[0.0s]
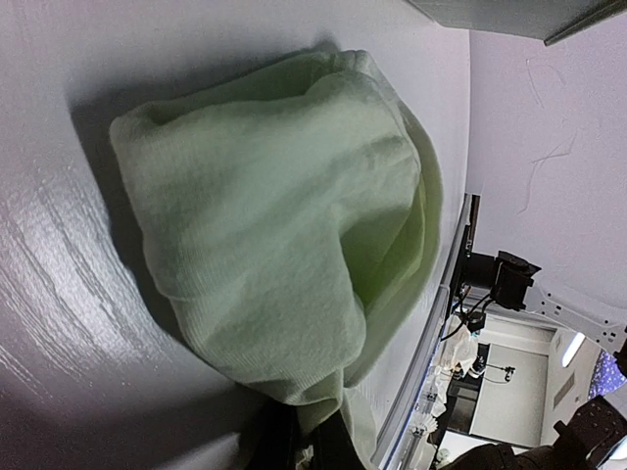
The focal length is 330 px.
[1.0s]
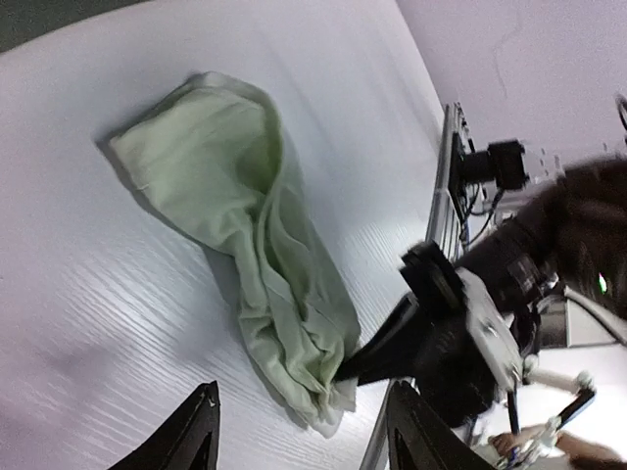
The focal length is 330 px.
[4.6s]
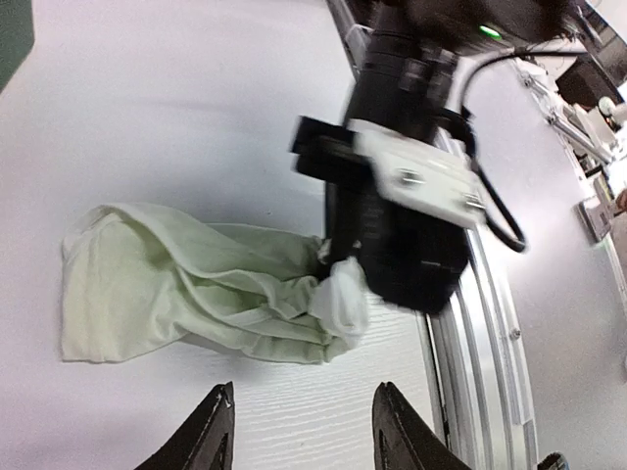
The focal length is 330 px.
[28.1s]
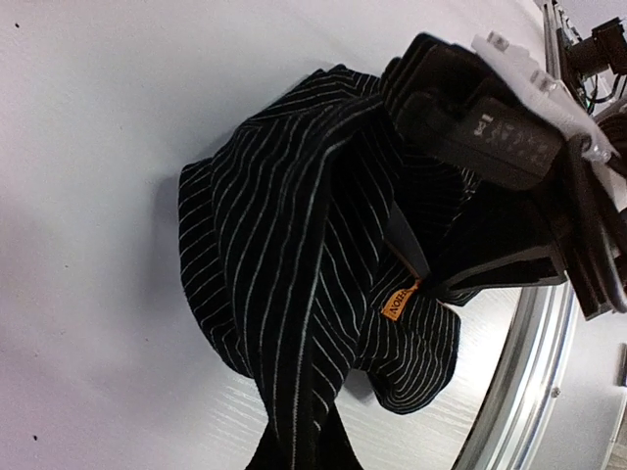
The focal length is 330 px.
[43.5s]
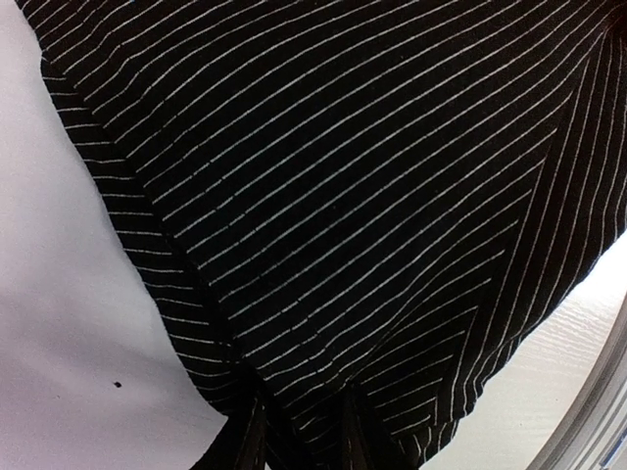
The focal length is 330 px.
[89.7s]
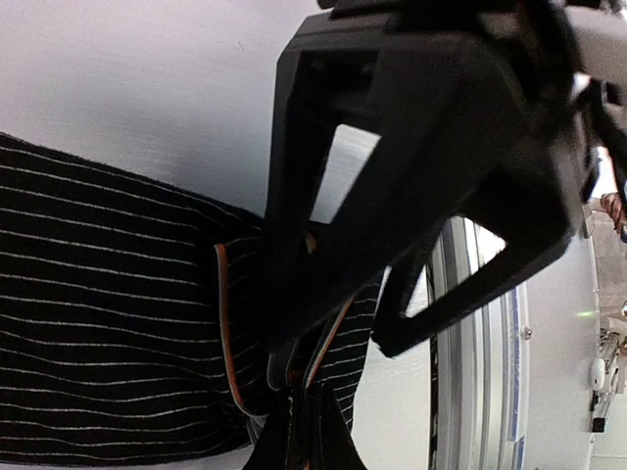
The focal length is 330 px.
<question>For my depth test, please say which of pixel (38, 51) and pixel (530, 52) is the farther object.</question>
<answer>Pixel (38, 51)</answer>
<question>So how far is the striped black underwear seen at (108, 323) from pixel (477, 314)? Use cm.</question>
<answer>18.7 cm</answer>
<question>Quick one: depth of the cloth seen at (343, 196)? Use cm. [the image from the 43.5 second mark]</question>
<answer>7.8 cm</answer>
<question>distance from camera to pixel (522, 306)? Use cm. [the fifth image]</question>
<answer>8.3 cm</answer>
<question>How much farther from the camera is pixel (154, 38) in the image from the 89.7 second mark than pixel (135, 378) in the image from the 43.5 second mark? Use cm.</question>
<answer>2.3 cm</answer>
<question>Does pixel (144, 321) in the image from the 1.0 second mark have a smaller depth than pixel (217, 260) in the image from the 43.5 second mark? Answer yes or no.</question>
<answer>No</answer>
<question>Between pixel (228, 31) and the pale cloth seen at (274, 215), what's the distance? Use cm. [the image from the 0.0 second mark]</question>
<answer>3.5 cm</answer>
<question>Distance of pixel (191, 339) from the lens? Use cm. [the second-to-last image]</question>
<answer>8.4 cm</answer>
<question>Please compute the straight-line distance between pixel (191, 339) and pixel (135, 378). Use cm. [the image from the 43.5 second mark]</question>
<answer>2.9 cm</answer>
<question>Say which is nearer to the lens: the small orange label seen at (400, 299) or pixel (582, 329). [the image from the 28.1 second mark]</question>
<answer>The small orange label seen at (400, 299)</answer>
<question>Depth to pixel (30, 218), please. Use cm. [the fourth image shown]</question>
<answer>11.5 cm</answer>
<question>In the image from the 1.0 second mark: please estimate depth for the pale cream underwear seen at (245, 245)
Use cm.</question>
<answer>16.3 cm</answer>
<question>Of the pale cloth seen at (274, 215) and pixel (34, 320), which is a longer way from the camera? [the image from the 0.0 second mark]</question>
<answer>The pale cloth seen at (274, 215)</answer>
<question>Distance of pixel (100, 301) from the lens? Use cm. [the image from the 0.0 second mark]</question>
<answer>4.1 cm</answer>
